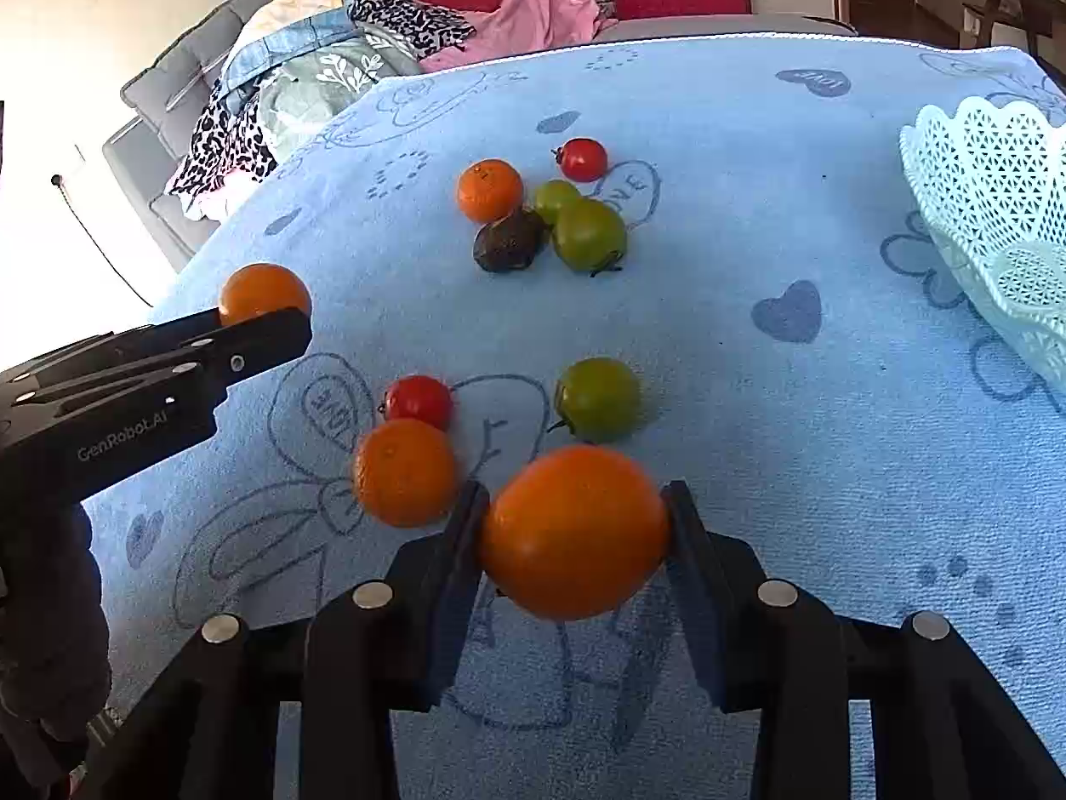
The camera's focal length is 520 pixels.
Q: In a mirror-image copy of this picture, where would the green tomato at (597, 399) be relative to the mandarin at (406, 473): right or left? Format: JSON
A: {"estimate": "left"}
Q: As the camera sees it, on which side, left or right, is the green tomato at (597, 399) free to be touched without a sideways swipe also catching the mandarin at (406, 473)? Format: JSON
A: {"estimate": "right"}
